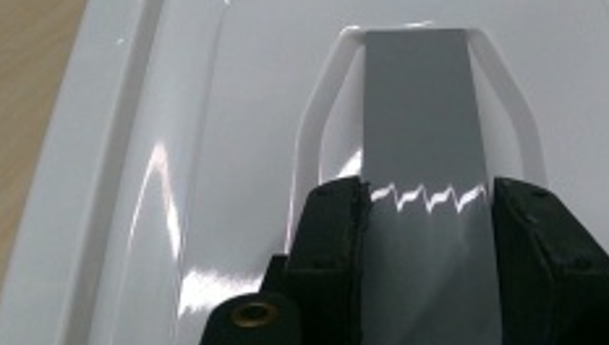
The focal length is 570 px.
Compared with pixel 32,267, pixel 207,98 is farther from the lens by 25mm.
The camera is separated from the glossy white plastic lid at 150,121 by 125mm.
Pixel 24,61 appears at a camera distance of 330mm.
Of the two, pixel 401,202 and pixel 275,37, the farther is pixel 275,37.
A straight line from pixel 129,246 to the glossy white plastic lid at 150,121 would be 30mm long.
